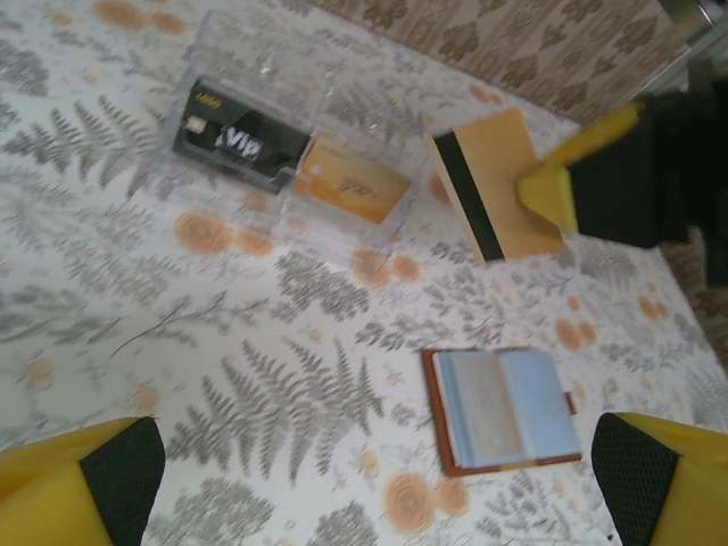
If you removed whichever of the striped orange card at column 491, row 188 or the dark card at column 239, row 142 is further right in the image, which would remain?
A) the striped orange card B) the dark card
B)
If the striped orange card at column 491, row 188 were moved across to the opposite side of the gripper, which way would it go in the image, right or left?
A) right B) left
B)
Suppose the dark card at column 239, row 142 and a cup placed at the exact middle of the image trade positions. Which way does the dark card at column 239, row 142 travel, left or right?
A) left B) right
B)
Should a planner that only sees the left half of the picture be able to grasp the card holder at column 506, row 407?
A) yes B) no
B)
